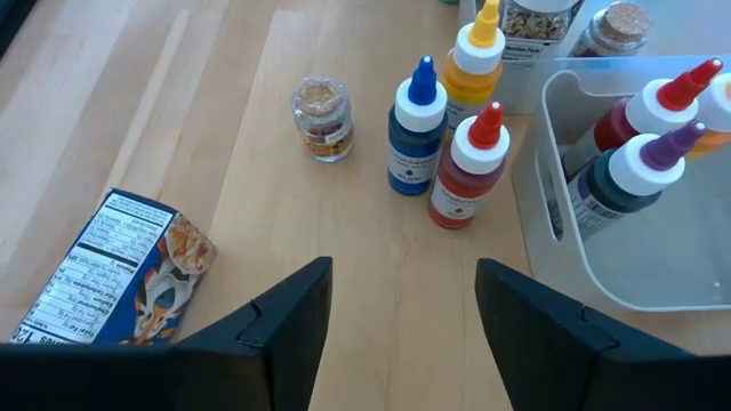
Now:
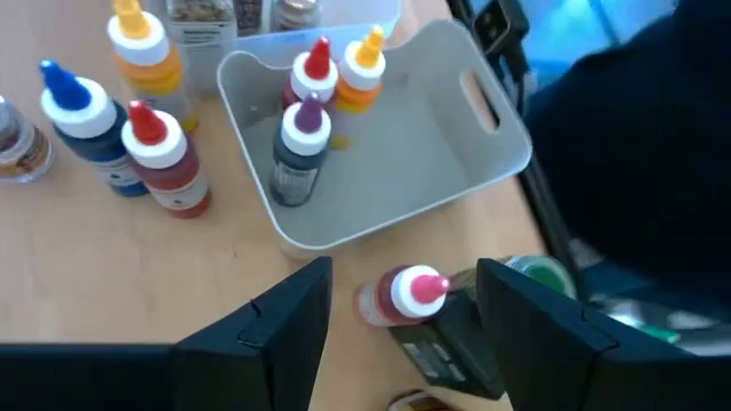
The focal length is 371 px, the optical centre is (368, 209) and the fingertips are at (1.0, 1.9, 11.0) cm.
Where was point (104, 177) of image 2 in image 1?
[398, 171]
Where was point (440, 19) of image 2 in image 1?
out of view
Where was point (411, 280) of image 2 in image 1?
out of view
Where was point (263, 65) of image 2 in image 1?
[580, 89]
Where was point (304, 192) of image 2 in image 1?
[588, 236]
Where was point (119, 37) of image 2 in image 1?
[466, 43]
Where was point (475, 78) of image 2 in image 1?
out of view
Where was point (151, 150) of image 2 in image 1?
[478, 153]
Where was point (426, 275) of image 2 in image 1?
out of view
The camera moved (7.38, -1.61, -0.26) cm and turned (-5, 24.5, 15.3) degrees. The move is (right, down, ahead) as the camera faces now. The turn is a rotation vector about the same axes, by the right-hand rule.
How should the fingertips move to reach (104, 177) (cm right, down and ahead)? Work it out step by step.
In image 1: (398, 171)
Lens distortion: small
Without the rotation = (398, 171) rotated by (5, -24.5, -15.3) degrees = (218, 150)
Parallax in x = 218 - 104 = 114 px
Pixels from centre = 218 - 368 = -150 px
Depth = (focal length * move right - pixels from centre * move ahead) / parallax = (371 * 7.38 - (-150) * (-0.26)) / 114 = (2737.98 - 39) / 114 = 2698.98 / 114 = 23.7 cm
Right of the camera ~ -17.1 cm
Down from the camera ~ -2.1 cm
From the fingertips = (right, down, depth) - fingertips = (-17.1, -2.1, 23.7) - (1.0, 1.9, 11.0) = (-18.1, -4.0, 12.7) cm
Is that point where the fingertips would close? no
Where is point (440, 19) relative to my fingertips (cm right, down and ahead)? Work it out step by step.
In image 1: out of view, so can't triangulate
Estimated depth ~ 28.9 cm
Right of the camera = (x - centre x) * depth / focal length = (440 - 368) * 28.9 / 371 = 5.6 cm
Down from the camera = (y - centre y) * depth / focal length = (19 - 209) * 28.9 / 371 = -14.8 cm
From the fingertips = (right, down, depth) - fingertips = (5.6, -14.8, 28.9) - (1.0, 1.9, 11.0) = (4.6, -16.7, 17.9) cm
Is that point where the fingertips would close? no
